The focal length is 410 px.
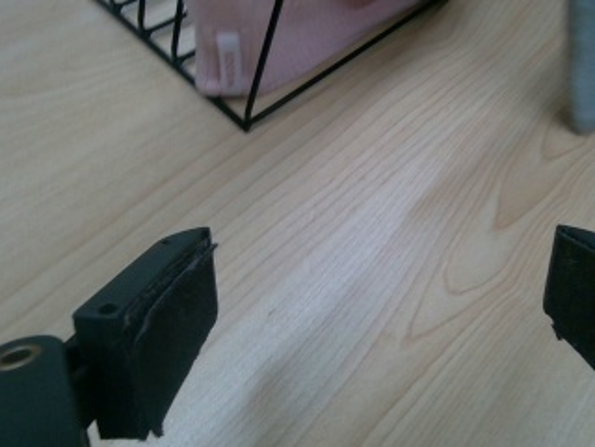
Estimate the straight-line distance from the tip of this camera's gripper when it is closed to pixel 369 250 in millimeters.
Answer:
70

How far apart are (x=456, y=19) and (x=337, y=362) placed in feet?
0.766

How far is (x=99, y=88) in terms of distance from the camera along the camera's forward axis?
230 mm

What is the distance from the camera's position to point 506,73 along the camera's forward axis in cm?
23.5

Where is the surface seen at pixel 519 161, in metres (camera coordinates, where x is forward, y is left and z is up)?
(0.204, -0.118, 0.033)

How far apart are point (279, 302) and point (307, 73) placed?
136 mm

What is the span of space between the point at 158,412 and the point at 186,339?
1.5cm

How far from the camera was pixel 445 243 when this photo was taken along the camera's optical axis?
182mm

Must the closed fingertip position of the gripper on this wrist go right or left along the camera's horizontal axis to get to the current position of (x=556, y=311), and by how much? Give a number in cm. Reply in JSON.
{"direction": "right", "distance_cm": 4.0}

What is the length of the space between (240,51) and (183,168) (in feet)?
0.208

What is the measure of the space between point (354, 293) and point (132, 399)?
0.116 m

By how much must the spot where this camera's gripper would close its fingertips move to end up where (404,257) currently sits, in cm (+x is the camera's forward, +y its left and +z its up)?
(6.7, -2.8, -0.8)

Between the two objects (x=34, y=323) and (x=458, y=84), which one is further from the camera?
(x=458, y=84)

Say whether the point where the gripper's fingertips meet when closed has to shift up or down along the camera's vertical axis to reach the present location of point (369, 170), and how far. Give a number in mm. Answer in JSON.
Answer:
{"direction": "up", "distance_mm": 34}

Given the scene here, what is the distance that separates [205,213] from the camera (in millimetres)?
192

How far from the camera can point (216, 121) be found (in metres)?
0.218

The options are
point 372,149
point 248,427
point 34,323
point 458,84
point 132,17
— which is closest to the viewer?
point 248,427

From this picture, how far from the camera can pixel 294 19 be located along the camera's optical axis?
0.698 ft

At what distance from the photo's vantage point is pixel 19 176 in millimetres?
203

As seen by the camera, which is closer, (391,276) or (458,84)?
(391,276)

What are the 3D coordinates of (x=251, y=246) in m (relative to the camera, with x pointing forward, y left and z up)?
(0.183, 0.020, -0.010)

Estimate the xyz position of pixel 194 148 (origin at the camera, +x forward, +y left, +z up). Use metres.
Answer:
(0.210, 0.051, 0.038)

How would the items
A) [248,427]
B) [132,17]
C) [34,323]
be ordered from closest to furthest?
[248,427] < [34,323] < [132,17]

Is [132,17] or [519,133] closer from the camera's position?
[519,133]

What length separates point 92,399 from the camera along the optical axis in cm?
6.8

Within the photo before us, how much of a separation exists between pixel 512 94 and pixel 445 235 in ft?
0.358

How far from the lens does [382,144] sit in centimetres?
20.9
